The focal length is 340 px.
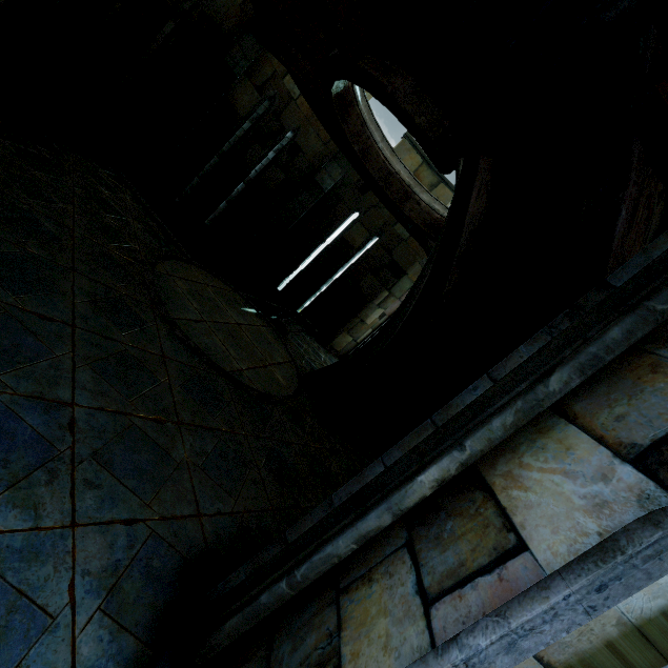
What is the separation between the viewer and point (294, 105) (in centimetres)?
822

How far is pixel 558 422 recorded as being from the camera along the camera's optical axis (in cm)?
147

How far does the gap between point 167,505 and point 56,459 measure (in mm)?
845

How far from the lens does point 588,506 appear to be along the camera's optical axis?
1.12 metres

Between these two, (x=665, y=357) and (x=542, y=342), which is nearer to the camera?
(x=665, y=357)

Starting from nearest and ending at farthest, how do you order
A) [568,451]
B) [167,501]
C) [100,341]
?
[568,451], [167,501], [100,341]

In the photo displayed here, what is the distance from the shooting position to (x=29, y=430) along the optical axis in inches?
88.1

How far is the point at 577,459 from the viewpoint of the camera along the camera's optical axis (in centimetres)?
128

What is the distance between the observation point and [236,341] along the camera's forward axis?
5.76 m

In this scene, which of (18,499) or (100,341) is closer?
(18,499)

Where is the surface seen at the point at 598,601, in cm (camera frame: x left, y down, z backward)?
(-72, 73, -92)

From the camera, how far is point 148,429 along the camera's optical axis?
118 inches

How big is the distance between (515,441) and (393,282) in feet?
28.4

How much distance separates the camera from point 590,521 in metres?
1.08

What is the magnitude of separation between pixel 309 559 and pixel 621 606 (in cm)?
135

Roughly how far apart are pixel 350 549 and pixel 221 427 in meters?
2.50

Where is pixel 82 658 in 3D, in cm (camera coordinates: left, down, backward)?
(126, 162, -170)

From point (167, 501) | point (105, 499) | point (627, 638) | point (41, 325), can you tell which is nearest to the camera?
point (627, 638)

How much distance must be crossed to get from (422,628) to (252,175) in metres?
9.78

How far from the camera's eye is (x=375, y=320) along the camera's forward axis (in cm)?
1059

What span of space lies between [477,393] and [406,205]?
6.15m

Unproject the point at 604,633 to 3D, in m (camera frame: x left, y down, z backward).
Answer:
(-0.73, 0.81, -0.91)
